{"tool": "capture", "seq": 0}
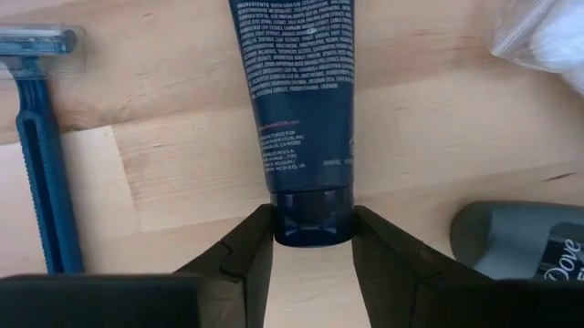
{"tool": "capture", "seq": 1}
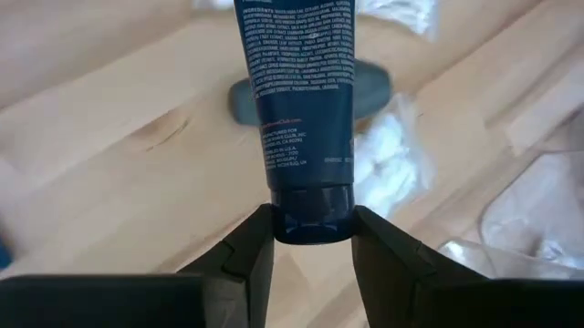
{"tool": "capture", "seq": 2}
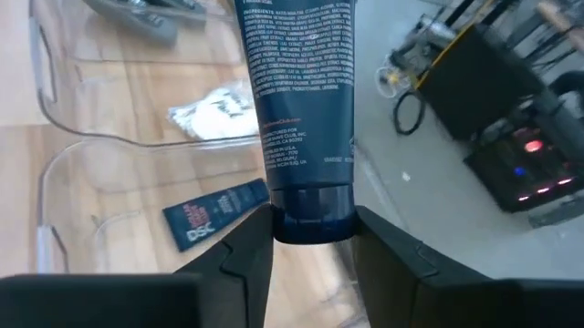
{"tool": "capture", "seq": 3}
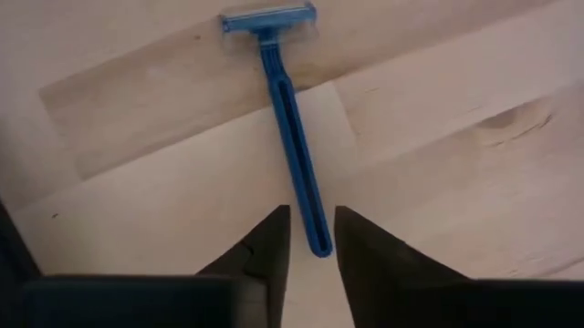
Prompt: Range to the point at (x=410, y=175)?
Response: ~0.148 metres

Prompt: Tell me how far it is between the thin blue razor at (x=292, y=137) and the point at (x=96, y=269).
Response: ~0.113 metres

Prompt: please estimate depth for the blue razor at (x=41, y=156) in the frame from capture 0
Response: ~0.114 metres

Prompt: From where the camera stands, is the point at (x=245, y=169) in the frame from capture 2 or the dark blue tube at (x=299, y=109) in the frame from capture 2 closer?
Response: The dark blue tube at (x=299, y=109) in the frame from capture 2

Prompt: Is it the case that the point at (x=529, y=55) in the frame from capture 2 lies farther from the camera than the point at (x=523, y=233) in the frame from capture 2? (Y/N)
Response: Y

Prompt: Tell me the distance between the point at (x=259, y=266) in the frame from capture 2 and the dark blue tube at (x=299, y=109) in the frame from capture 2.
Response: ~0.049 metres

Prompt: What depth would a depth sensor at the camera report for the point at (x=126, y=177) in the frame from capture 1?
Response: ~0.192 metres

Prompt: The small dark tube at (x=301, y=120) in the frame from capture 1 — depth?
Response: ~0.094 metres

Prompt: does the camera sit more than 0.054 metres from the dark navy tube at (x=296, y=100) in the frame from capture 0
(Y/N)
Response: Y

